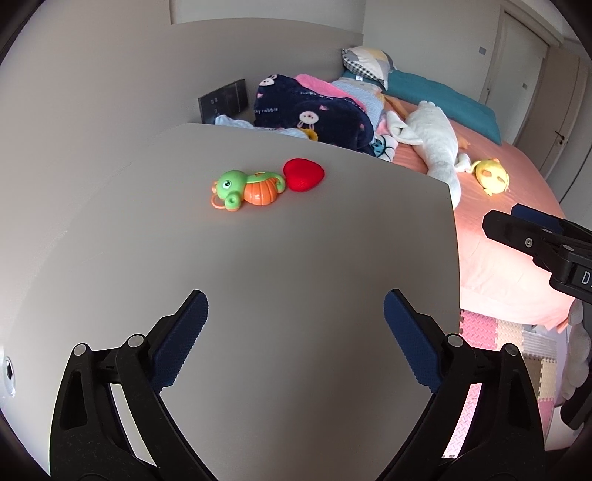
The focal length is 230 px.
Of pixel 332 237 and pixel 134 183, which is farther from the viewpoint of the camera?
pixel 134 183

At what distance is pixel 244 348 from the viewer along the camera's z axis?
15.2cm

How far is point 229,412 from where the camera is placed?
12.0 cm

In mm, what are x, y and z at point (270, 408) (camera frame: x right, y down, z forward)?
(-19, 120, 125)

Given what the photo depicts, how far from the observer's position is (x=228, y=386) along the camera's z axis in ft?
0.436

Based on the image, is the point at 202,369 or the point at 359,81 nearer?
the point at 202,369

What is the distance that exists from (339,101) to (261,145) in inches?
11.52

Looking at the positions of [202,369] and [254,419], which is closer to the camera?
[254,419]

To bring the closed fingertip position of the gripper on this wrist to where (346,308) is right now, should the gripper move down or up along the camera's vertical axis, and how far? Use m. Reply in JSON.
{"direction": "down", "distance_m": 0.024}

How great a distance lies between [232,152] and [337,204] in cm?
17.4

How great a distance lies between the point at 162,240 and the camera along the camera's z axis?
0.209m

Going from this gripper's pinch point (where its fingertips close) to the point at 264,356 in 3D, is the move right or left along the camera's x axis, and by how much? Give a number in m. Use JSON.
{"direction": "left", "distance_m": 0.024}

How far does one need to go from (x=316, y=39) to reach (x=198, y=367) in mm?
1222

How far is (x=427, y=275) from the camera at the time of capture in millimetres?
196

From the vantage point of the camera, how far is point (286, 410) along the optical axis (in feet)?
0.408

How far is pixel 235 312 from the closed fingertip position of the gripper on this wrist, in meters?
0.068

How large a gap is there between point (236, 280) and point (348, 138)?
1.325ft

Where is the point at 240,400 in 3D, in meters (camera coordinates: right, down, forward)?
(-0.040, 0.116, 0.127)

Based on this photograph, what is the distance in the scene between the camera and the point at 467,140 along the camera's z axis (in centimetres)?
107.4

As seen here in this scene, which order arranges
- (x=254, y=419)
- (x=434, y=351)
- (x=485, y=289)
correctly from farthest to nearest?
(x=485, y=289) → (x=254, y=419) → (x=434, y=351)

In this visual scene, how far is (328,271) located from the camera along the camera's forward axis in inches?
7.76

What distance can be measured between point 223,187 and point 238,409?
0.201 metres

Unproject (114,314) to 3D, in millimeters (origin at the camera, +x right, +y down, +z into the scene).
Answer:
(-171, 74, 154)

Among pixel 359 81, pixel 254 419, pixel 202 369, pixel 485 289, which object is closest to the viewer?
pixel 254 419

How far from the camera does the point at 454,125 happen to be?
1.209 m

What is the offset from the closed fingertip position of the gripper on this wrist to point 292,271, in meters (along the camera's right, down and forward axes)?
(-0.004, -0.004, 0.064)

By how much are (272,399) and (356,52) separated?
6.123 ft
